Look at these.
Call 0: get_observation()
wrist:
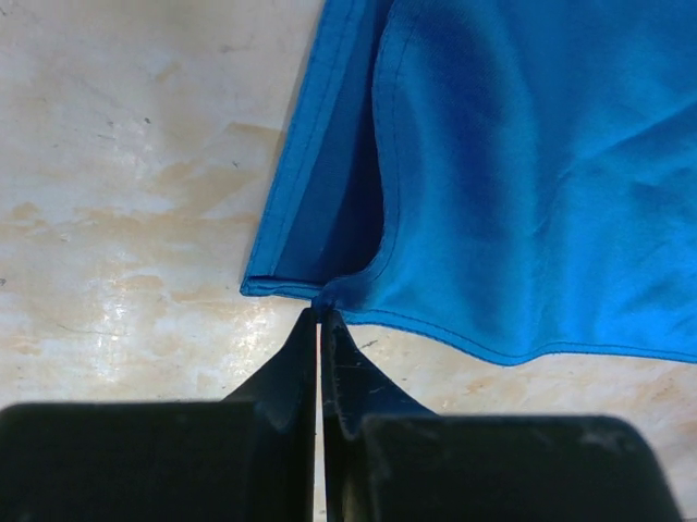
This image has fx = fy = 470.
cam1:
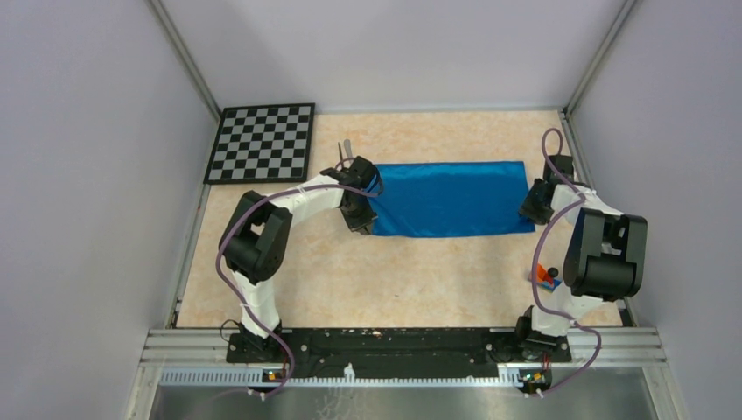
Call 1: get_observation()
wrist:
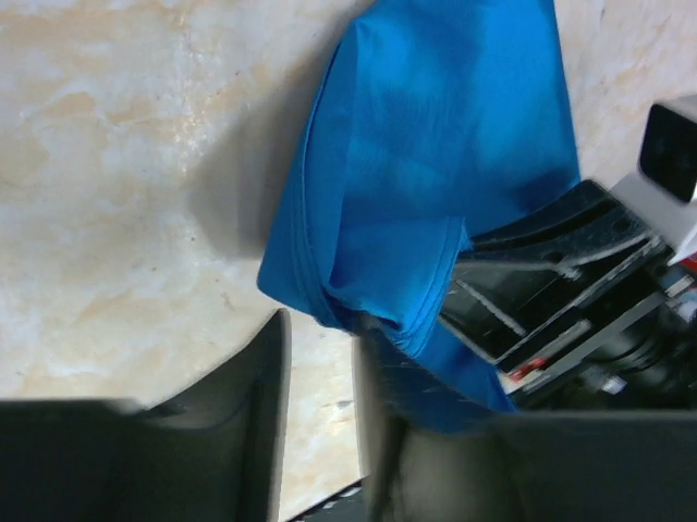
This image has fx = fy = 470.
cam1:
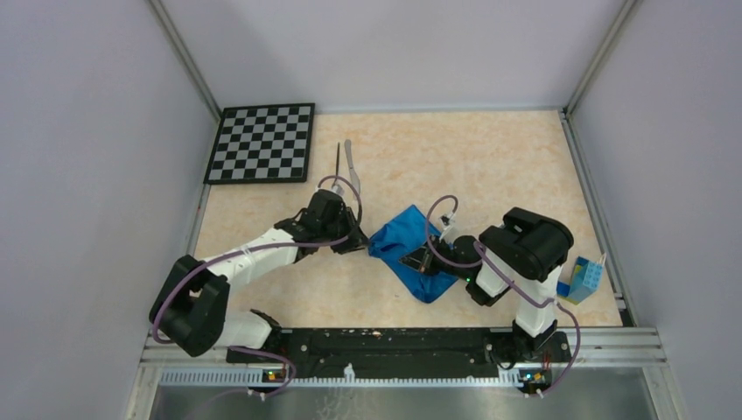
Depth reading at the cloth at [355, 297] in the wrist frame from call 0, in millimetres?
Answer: 155
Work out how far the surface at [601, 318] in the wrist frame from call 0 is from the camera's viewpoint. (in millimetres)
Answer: 207
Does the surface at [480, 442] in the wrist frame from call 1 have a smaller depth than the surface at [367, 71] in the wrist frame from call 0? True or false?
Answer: true
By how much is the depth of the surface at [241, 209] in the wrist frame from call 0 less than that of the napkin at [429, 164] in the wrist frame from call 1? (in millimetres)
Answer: 108
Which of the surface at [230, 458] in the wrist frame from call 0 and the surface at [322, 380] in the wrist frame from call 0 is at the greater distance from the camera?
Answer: surface at [322, 380] in the wrist frame from call 0
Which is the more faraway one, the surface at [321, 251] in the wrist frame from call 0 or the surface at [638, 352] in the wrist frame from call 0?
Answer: surface at [638, 352] in the wrist frame from call 0
